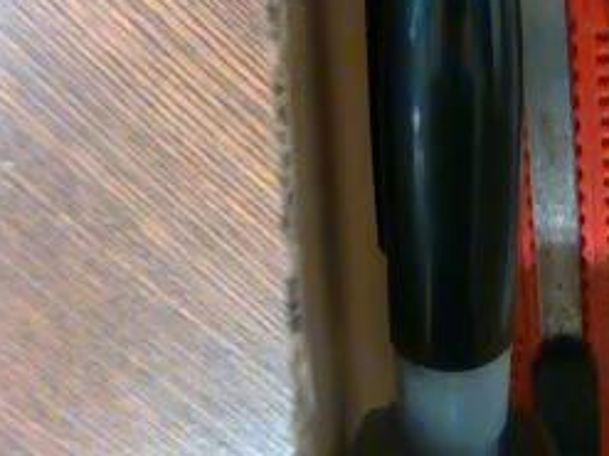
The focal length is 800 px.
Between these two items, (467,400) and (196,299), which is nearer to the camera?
(467,400)

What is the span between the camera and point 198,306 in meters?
0.190

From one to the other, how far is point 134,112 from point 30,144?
2.4cm

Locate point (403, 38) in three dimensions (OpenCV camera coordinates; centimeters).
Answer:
(0.9, -1.7, 7.2)

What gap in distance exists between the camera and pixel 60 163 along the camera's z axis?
18.3cm

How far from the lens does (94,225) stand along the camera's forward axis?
0.613 ft

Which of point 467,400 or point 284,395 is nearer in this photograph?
point 467,400

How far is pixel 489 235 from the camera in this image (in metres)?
0.076

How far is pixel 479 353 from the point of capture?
3.11 inches

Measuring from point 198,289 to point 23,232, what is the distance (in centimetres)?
4.0

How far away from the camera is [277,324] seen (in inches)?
7.39

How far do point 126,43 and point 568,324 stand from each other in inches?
4.12

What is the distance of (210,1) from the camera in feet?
0.530

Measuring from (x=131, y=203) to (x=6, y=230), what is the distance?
1.18 inches

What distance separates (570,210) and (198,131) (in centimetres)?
7.9

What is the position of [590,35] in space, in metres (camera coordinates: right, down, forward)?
(0.052, -0.035, 0.137)

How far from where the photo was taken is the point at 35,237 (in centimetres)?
19.1

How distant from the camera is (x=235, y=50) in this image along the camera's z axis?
16.5 centimetres

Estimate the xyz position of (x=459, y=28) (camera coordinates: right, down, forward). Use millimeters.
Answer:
(14, -18, 70)
